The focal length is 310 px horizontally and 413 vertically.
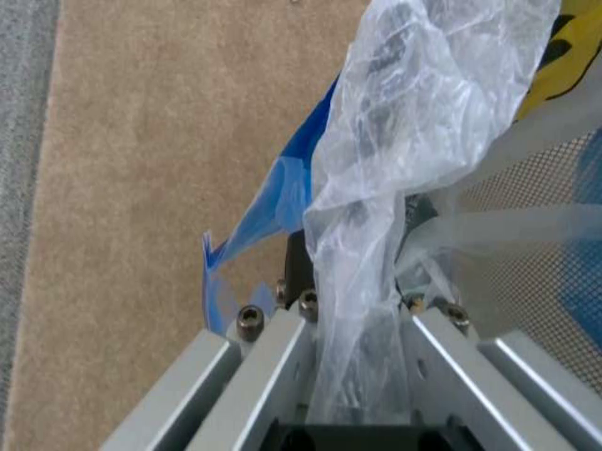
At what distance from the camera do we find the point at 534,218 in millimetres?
201

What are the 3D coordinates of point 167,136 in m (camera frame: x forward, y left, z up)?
(0.434, 0.190, 0.097)

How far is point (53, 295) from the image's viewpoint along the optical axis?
352 mm

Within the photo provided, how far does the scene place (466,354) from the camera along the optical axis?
7.6cm

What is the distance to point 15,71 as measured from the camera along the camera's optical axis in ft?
1.413

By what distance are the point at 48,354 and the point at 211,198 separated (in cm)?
22.4

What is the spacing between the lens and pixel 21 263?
1.182 ft

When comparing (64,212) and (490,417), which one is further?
(64,212)

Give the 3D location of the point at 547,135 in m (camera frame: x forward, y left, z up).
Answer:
(0.182, -0.149, 0.042)

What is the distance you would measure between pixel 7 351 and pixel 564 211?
51.9 centimetres

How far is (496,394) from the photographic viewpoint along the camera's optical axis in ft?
0.215

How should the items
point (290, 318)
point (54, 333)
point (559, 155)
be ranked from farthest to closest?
point (54, 333), point (559, 155), point (290, 318)

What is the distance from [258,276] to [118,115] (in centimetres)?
26.7

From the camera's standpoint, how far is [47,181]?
15.29 inches

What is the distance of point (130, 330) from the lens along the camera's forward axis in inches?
13.92

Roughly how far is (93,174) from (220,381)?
42.0 cm

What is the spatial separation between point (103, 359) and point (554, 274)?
0.421m

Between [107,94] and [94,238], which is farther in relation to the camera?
[107,94]

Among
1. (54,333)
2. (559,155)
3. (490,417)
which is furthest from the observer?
(54,333)

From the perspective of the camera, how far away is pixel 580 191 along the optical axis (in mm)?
179

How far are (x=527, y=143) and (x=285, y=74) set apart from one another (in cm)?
38.1

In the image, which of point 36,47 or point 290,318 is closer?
point 290,318

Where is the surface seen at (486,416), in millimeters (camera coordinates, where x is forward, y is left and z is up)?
(64, -39, -30)
